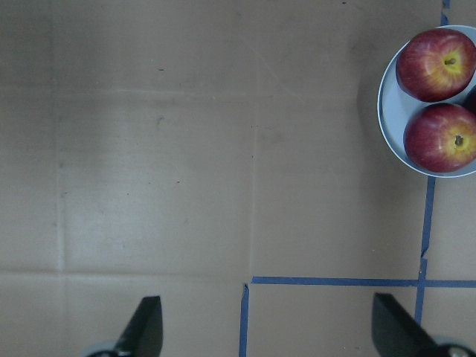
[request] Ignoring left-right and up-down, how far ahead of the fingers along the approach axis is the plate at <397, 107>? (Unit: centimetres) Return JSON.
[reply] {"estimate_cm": 28.1}
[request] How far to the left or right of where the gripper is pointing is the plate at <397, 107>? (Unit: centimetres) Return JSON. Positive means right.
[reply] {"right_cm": 18.4}
